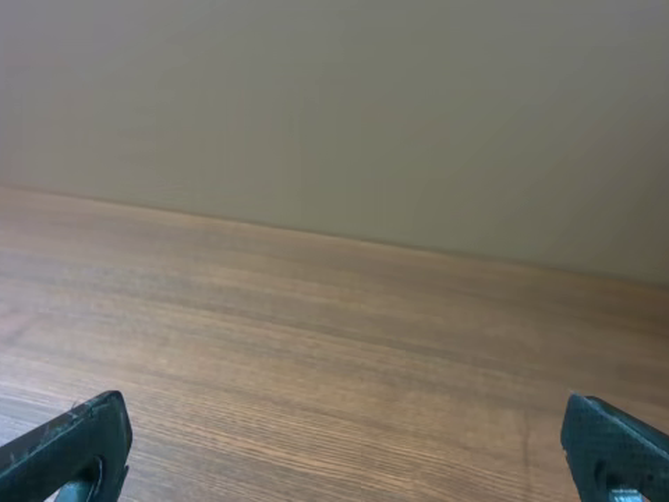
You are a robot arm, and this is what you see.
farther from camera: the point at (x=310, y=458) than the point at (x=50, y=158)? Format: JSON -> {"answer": false}
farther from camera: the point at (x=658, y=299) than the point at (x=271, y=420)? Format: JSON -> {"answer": true}
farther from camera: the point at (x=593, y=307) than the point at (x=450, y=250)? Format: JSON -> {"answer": false}
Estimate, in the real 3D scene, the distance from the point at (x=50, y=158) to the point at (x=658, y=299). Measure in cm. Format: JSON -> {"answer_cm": 87.3}
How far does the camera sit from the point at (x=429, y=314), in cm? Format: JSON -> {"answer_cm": 47.3}
